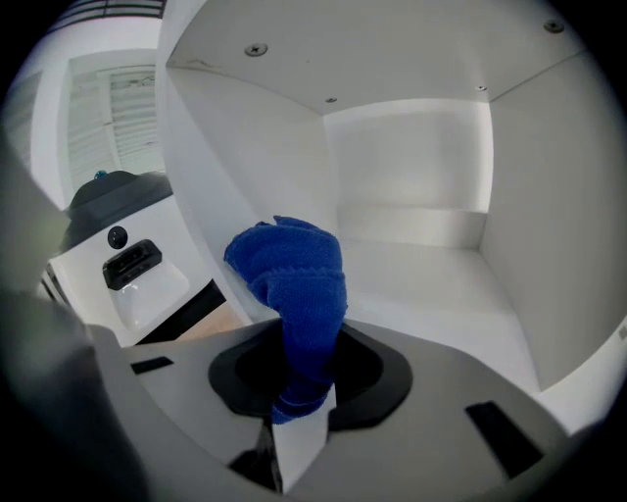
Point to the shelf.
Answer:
(431, 285)

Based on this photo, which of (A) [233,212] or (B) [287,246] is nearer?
(B) [287,246]

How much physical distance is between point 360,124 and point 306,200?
176 millimetres

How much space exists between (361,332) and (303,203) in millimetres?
150

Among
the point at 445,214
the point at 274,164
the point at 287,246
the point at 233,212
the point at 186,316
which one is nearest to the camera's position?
the point at 287,246

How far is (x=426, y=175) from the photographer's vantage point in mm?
191

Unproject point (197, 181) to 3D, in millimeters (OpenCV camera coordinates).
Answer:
(-76, -43, 77)

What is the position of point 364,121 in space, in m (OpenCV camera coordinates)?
(0.086, -0.214, 0.197)

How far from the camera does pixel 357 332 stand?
0.077m

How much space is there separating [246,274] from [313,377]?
0.276ft

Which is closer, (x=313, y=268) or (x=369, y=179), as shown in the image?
(x=313, y=268)

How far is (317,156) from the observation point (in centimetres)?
19.7

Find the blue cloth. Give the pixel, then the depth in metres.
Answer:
(291, 278), 0.079 metres

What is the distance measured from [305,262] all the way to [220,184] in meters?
0.082

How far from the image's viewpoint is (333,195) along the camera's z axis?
0.252 metres

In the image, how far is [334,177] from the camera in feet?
0.834

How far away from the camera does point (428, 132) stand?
0.528 feet

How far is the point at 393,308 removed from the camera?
0.137 m

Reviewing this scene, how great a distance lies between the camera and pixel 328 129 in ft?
0.753
